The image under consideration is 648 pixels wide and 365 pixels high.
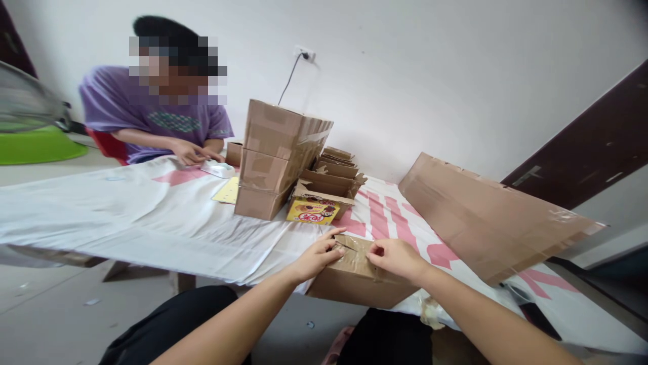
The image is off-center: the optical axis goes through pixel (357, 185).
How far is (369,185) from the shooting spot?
117.8 cm

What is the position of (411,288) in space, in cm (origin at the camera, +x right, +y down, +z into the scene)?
(11.0, 27.9, 32.4)

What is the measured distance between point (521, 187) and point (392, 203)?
1.561 m

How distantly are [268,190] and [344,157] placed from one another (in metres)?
0.723

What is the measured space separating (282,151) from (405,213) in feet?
2.553

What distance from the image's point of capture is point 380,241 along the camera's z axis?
0.330 m

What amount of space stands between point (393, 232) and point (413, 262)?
1.446 ft

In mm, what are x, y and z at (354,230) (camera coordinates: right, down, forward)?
(-13, 232, 615)

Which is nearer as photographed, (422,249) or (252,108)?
(252,108)

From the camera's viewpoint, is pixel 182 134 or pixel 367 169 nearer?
pixel 182 134

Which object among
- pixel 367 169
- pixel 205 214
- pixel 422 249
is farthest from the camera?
pixel 367 169

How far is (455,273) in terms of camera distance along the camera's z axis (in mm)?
598

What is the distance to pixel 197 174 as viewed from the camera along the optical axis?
63.7 cm

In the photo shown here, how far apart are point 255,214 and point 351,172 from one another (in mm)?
471

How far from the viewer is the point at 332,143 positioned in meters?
1.288

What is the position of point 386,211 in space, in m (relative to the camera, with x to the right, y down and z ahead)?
(0.156, 0.189, 0.854)

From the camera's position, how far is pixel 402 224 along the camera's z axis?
79.5 cm

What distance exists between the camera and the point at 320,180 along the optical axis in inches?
24.55

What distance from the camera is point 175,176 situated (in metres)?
0.575

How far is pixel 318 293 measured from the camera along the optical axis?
34.2 cm

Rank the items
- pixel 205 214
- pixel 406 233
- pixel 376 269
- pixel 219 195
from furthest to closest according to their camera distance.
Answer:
1. pixel 406 233
2. pixel 219 195
3. pixel 205 214
4. pixel 376 269

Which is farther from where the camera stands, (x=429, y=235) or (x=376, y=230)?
(x=429, y=235)

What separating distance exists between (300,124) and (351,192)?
0.368 meters
